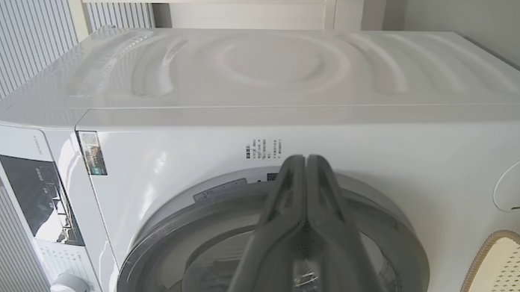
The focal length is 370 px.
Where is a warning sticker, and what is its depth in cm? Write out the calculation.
Position in the image: (264, 148)
Edge pixels: (244, 149), (282, 149)
Size in the image = 282 - 244 = 38 px
True size ~ 4.5 cm
Depth = focal length * true size / size in the image = 370 * 4.5 / 38 = 43.8 cm
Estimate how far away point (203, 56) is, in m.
0.604
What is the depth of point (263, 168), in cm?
45.3
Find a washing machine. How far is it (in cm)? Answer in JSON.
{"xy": [142, 141], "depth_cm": 42.6}
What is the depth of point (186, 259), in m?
0.501
